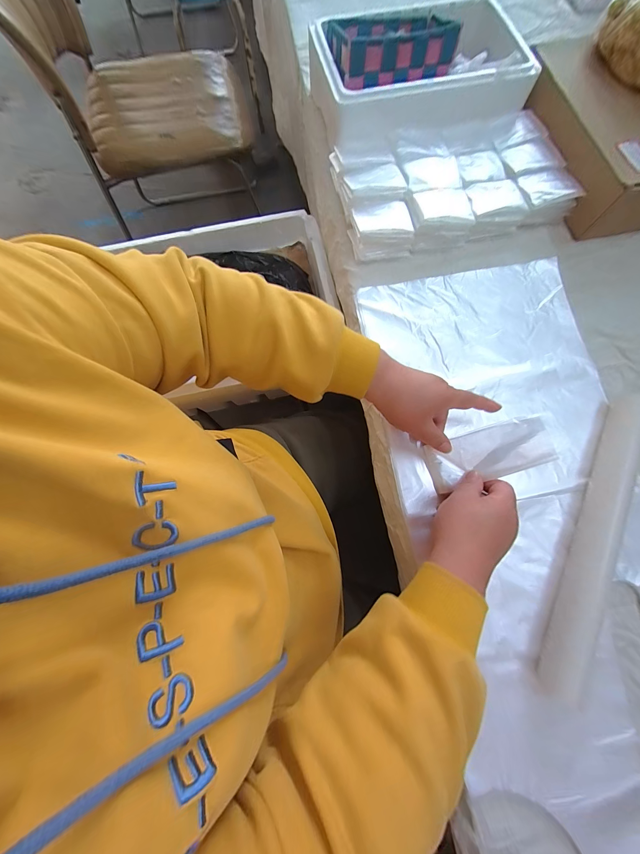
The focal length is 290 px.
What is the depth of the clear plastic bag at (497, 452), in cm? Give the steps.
Endpoints: (429, 473), (548, 434)
True span ~ 14.6 cm
Span in the image = sqrt((548 - 429)**2 + (473 - 434)**2) = 125 px
Depth = focal length * true span / span in the image = 290 * 14.6 / 125 = 33.9 cm
